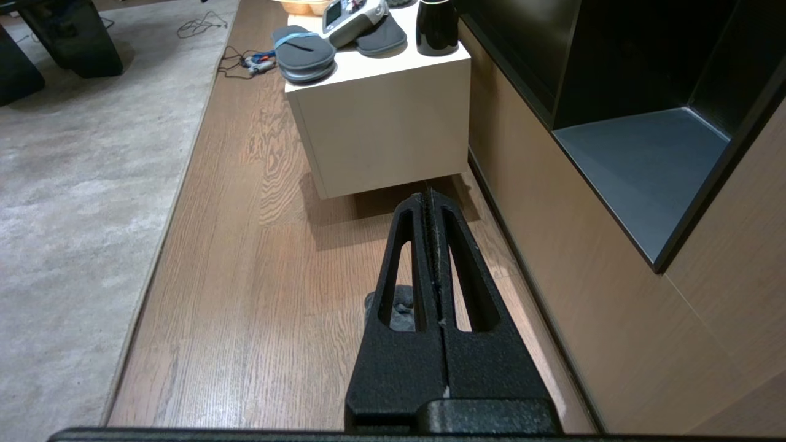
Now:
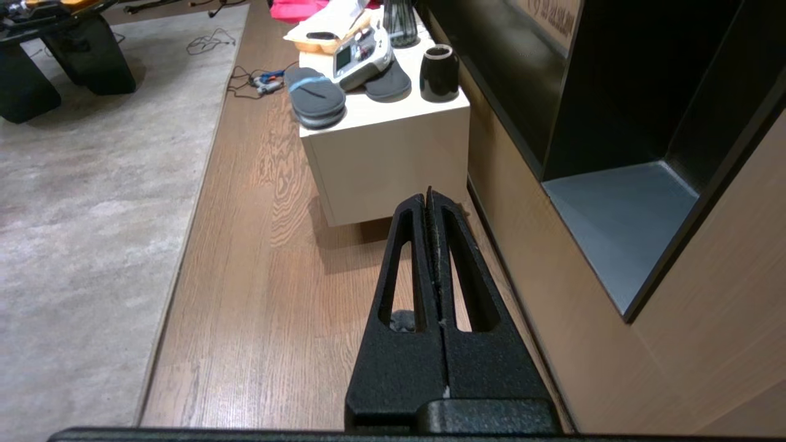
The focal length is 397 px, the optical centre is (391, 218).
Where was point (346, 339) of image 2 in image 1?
[338, 318]
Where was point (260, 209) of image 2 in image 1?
[249, 186]
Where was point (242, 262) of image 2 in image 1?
[228, 239]
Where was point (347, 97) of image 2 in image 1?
[337, 53]
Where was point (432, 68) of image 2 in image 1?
[429, 20]
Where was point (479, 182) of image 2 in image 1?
[480, 148]
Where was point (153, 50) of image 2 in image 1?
[143, 34]
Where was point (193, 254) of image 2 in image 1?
[176, 232]
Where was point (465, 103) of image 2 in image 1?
[466, 55]
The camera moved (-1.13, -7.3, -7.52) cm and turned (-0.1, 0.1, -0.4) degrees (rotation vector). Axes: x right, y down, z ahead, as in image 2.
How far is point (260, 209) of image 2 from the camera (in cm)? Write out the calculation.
Match in image 1: (249, 186)
Lens distortion: small
With the camera's turn undone = (249, 186) rotated by (0.1, -0.1, 0.4) degrees = (248, 184)
Parallax in y = 184 - 209 = -25 px
Pixels from centre = 184 - 218 = -34 px
Depth = (focal length × move down - pixels from centre × move ahead) / parallax = (397 × (-7.3) - (-34) × (-7.52)) / (-25) = (-2898.1 - 255.68) / (-25) = -3153.78 / (-25) = 126.2 cm
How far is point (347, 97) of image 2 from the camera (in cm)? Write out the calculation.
Match in image 1: (337, 53)
Lens distortion: small
With the camera's turn undone = (337, 53) rotated by (0.1, -0.1, 0.4) degrees = (337, 52)
Parallax in y = 52 - 97 = -45 px
Pixels from centre = 52 - 218 = -166 px
Depth = (focal length × move down - pixels from centre × move ahead) / parallax = (397 × (-7.3) - (-166) × (-7.52)) / (-45) = (-2898.1 - 1248.32) / (-45) = -4146.42 / (-45) = 92.1 cm
